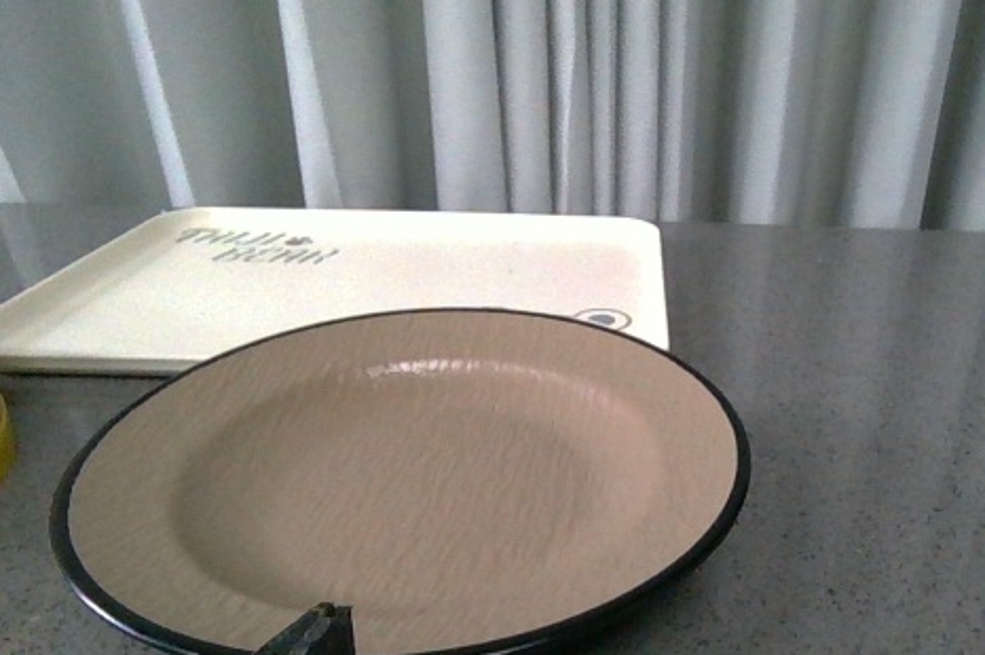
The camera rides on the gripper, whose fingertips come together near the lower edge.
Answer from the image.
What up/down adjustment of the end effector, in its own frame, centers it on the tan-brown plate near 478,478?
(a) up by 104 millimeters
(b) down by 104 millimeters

b

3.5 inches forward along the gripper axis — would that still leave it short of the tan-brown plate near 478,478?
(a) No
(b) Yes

b

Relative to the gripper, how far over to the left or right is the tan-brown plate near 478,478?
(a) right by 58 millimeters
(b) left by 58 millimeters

b

